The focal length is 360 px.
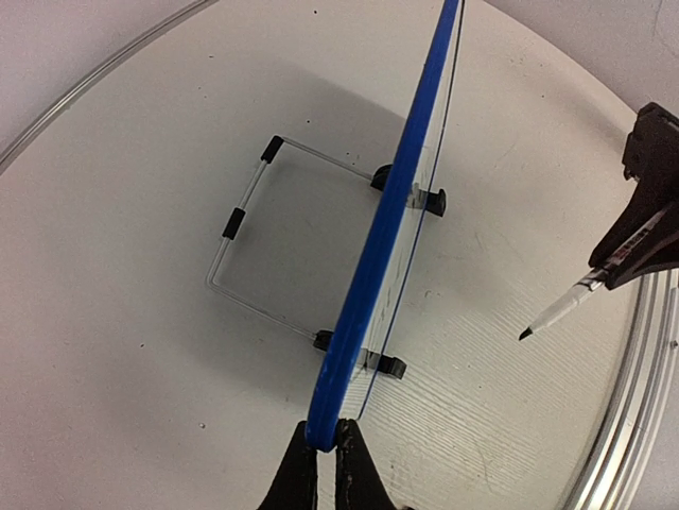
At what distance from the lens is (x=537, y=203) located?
1.179 ft

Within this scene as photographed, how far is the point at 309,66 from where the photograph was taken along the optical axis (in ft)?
1.290

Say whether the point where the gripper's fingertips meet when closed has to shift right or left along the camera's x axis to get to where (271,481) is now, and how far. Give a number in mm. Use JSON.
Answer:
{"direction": "left", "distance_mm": 46}

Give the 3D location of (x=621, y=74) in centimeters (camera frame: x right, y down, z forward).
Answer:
(54.9, -32.7, 47.2)

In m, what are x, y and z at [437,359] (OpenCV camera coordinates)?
(0.091, 0.094, 0.287)

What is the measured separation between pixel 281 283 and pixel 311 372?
77 millimetres

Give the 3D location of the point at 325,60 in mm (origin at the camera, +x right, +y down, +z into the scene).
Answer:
(-6, -229, 400)

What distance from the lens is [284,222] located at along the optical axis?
316 mm

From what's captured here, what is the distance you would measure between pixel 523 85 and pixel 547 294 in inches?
12.26

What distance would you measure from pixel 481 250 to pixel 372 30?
0.333 meters

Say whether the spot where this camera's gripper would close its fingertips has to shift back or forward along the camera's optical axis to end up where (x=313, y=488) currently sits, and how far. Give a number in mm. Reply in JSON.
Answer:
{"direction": "back", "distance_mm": 28}

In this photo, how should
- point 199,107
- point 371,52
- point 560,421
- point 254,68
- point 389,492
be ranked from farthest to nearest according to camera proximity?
point 371,52, point 254,68, point 199,107, point 560,421, point 389,492

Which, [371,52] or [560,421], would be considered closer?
[560,421]

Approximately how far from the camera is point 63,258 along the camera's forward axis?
0.279 m

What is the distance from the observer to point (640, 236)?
0.140 meters

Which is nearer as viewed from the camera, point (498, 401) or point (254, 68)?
point (498, 401)

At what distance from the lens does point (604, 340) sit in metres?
0.308

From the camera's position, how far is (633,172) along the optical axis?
18.0 cm

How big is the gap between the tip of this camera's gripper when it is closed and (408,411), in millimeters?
203

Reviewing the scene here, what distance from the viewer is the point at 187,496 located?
0.224m

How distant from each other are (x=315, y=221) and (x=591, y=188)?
36.4cm

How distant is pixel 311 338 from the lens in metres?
0.283

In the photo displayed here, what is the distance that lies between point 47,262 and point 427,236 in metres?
0.369

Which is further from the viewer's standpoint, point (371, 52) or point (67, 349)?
point (371, 52)

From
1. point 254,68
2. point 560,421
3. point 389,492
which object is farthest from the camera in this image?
point 254,68

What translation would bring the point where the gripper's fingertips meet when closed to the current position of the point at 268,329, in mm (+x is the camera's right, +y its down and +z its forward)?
(-49, 13, 187)
